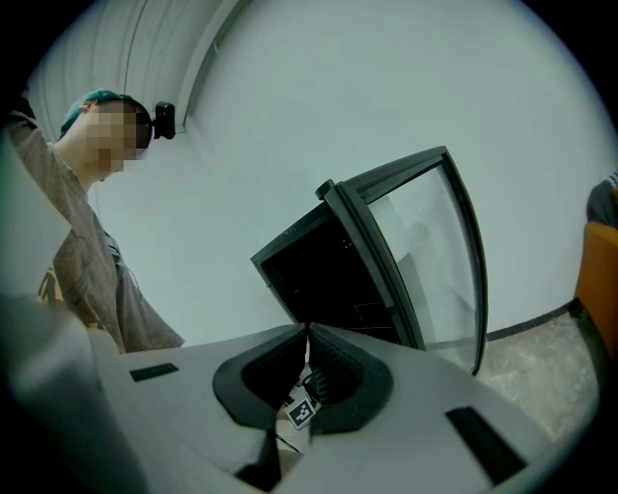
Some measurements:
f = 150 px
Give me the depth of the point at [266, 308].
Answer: 0.973 meters from the camera.
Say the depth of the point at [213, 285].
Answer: I'd estimate 0.834 meters.
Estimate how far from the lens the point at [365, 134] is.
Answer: The point at [365, 134] sits about 0.469 meters away.
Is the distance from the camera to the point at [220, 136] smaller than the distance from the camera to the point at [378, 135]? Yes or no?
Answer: No.
